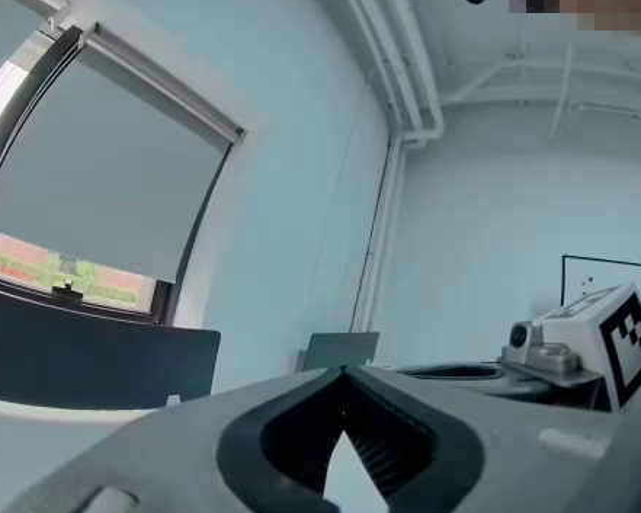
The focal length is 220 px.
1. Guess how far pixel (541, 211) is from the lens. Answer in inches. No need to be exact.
48 in or so.
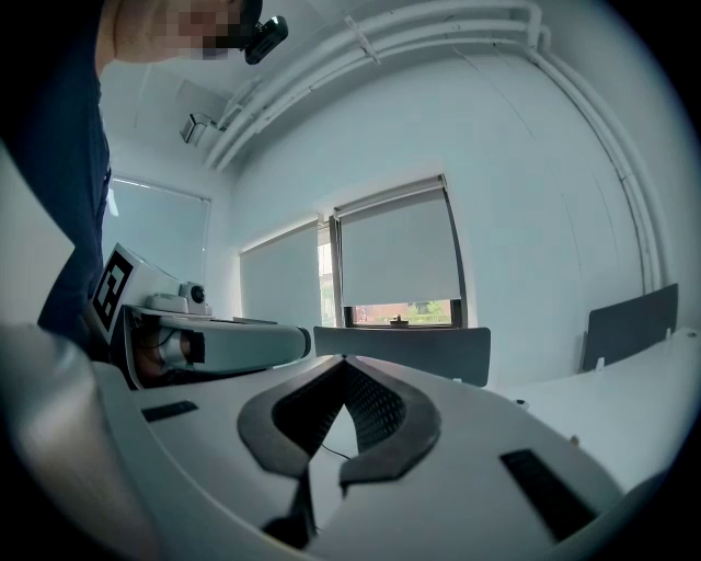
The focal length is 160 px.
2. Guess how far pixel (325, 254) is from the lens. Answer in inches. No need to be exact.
47 in or so.
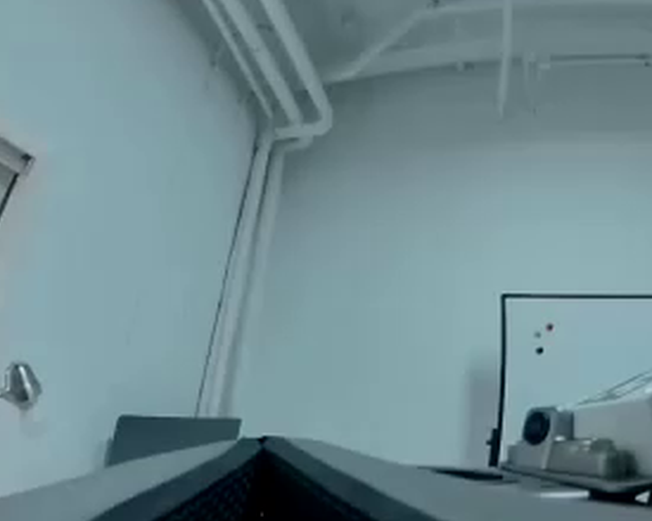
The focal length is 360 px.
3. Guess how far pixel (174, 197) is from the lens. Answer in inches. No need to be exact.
58 in or so.
